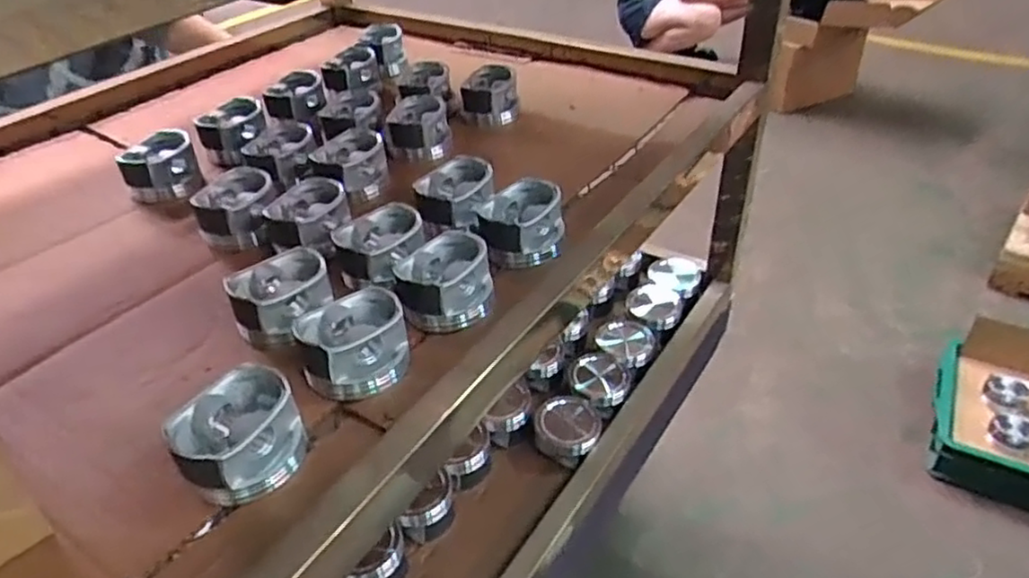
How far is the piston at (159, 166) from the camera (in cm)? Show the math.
Edge pixels: (124, 183), (196, 155)
Physical size ≈ 8.3 cm
Apparent size = √((196 − 124)² + (183 − 155)²) = 77 px
Focal length ≈ 690 px
Depth = focal length × physical size ÷ apparent size = 690 × 8.3 ÷ 77 = 74.4 cm
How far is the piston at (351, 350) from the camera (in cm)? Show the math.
Edge pixels: (301, 364), (407, 329)
Physical size ≈ 8.1 cm
Apparent size = √((407 − 301)² + (364 − 329)²) = 112 px
Depth = focal length × physical size ÷ apparent size = 690 × 8.1 ÷ 112 = 49.9 cm
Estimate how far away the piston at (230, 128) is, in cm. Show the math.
Edge pixels: (201, 145), (266, 114)
Physical size ≈ 8.3 cm
Apparent size = √((266 − 201)² + (145 − 114)²) = 72 px
Depth = focal length × physical size ÷ apparent size = 690 × 8.3 ÷ 72 = 79.5 cm
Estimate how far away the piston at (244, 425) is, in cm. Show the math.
Edge pixels: (177, 467), (298, 407)
Physical size ≈ 8.6 cm
Apparent size = √((298 − 177)² + (467 − 407)²) = 135 px
Depth = focal length × physical size ÷ apparent size = 690 × 8.6 ÷ 135 = 44.0 cm
